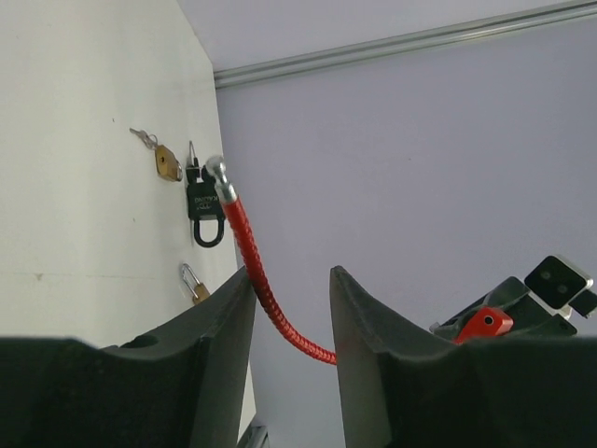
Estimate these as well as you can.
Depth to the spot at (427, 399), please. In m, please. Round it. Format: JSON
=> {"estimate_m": 0.05}
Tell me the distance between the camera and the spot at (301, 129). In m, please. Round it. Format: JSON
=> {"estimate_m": 0.79}
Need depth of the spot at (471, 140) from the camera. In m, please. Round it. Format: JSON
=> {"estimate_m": 0.75}
